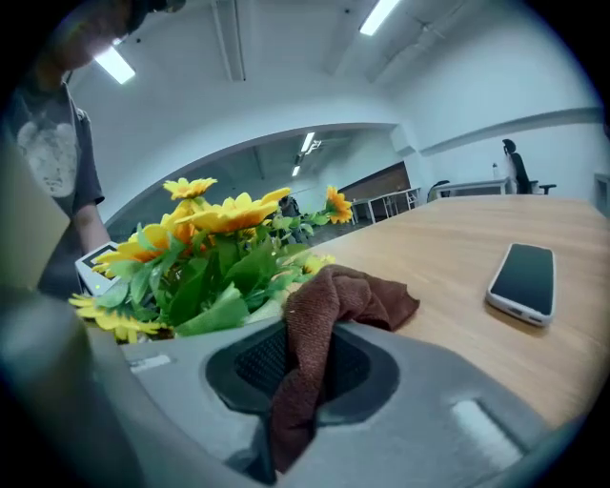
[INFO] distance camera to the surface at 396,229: 432 millimeters
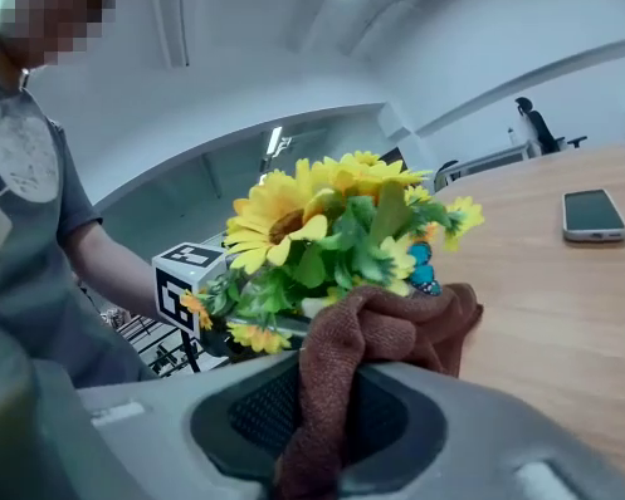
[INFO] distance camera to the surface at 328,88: 2225 millimeters
